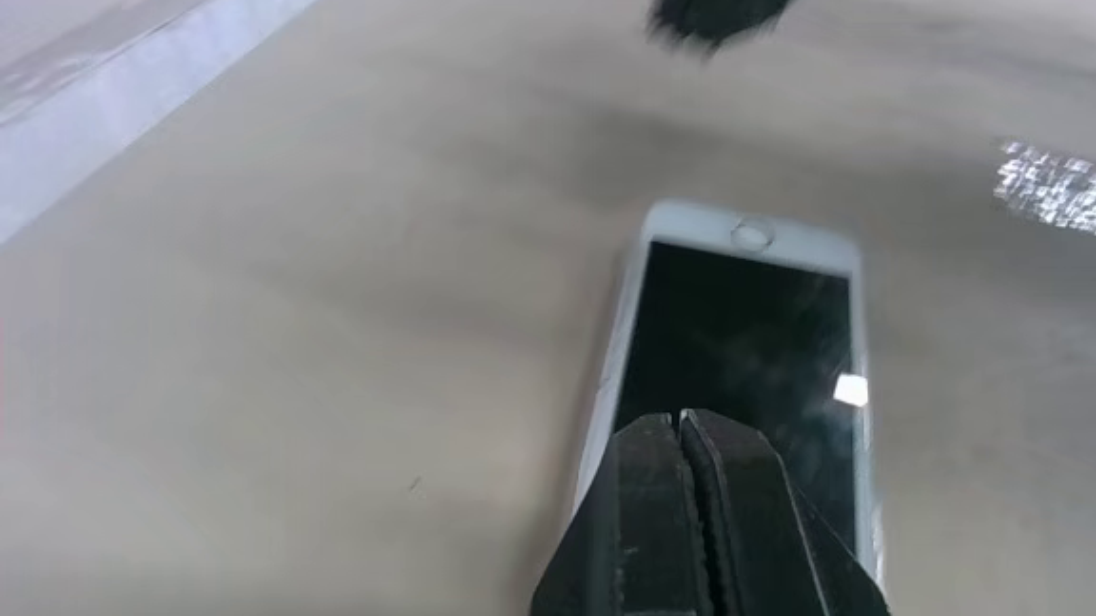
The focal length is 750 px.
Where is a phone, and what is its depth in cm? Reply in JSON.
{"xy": [784, 343], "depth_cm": 17.1}
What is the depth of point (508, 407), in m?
0.156
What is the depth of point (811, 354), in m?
0.169
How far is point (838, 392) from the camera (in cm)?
16.4
